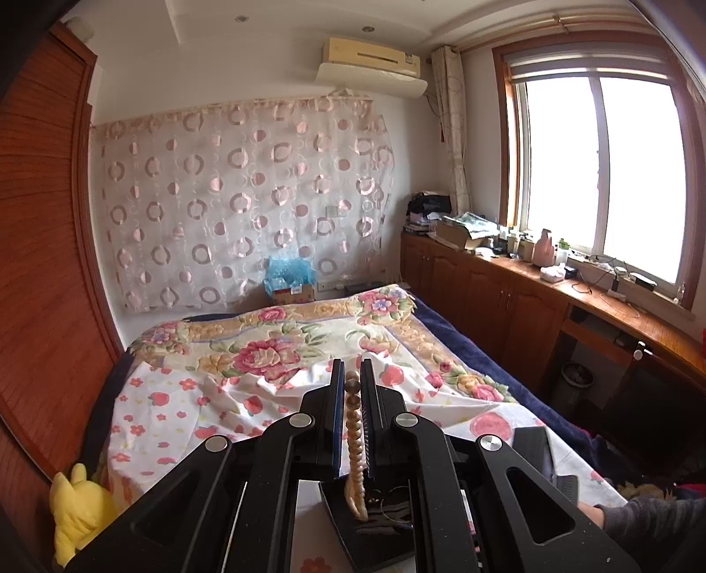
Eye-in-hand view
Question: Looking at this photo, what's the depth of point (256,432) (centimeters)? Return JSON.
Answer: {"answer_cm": 65.1}

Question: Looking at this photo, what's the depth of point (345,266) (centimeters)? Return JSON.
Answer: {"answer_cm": 217.3}

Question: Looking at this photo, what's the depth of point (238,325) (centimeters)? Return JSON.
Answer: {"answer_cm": 123.7}

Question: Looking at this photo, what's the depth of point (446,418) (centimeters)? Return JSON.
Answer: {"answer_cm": 52.7}

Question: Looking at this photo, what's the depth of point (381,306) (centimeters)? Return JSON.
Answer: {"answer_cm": 141.1}

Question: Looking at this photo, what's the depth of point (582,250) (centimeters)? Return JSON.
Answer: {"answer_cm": 124.2}

